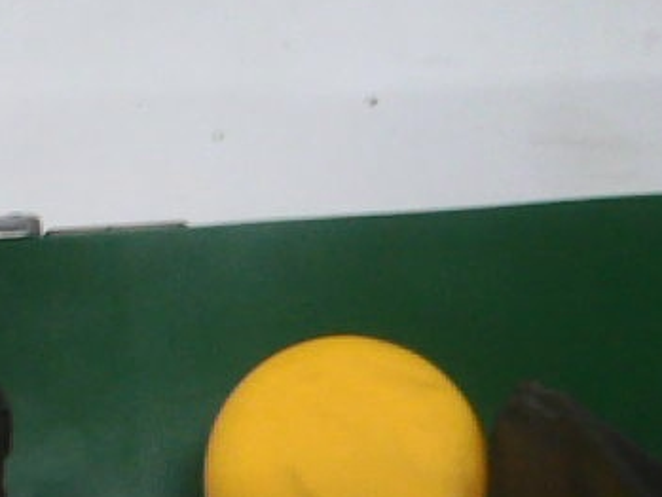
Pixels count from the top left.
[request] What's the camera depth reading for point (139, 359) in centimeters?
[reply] About 19.9 centimeters from the camera.
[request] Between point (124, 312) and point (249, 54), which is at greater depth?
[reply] Point (249, 54) is further away.
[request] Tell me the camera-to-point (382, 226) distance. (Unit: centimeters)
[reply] Close to 22.2 centimeters.
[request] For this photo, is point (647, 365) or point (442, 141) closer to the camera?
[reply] It looks like point (647, 365) is nearer.
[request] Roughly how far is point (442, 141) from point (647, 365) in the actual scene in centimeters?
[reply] roughly 12.0 centimeters
